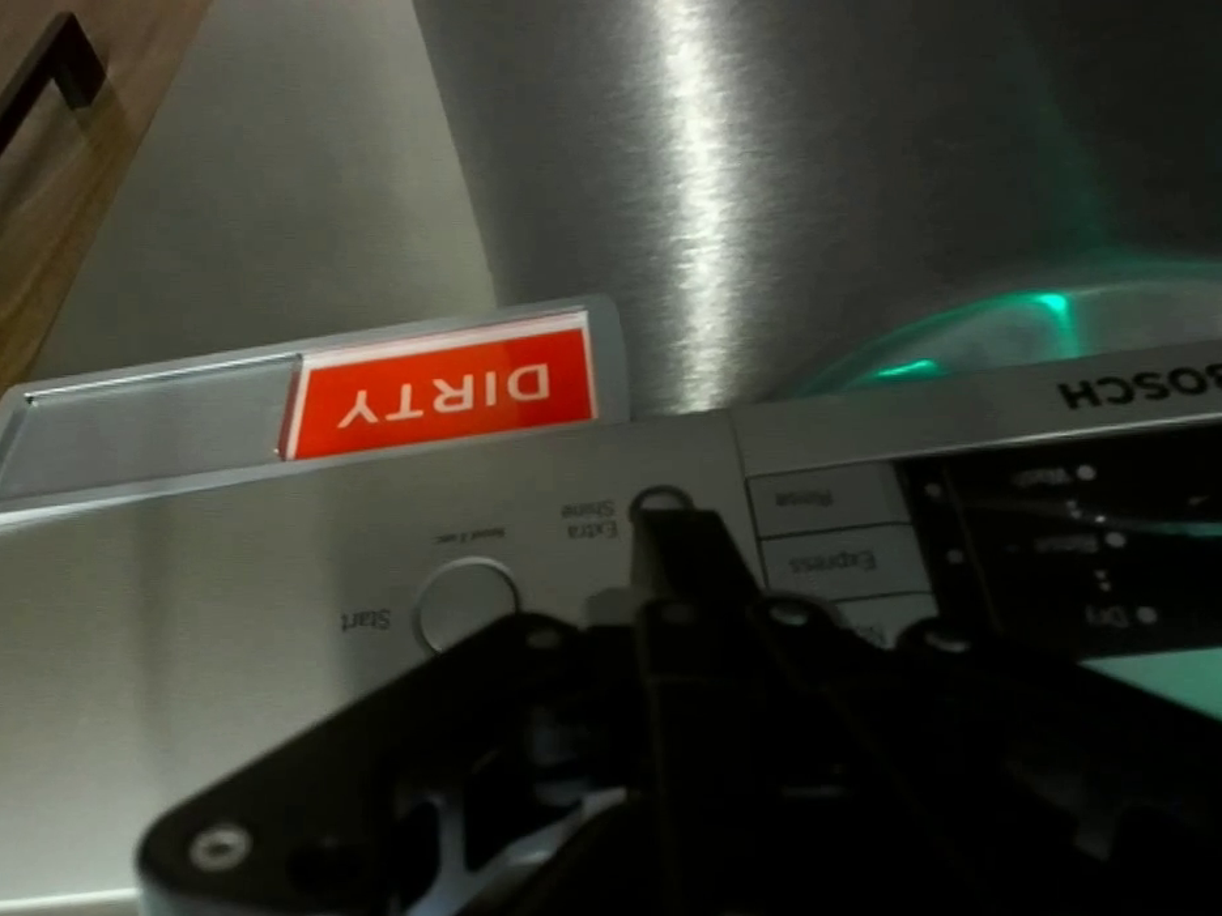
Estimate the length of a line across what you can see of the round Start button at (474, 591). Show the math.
Physical span ≈ 2.3 cm
Edge pixels: (412, 626), (510, 571)
Span in the image = √((510 - 412)² + (626 - 571)²) = 112 px
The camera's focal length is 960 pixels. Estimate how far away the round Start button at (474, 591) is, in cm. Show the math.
Depth = focal length · physical span / span in the image = 960 · 2.3 / 112 = 19.7 cm
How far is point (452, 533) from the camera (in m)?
0.205
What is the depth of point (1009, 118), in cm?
29.3
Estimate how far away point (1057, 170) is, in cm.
27.3
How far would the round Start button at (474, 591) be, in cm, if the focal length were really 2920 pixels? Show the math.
Depth = focal length · physical span / span in the image = 2920 · 2.3 / 112 = 60.0 cm
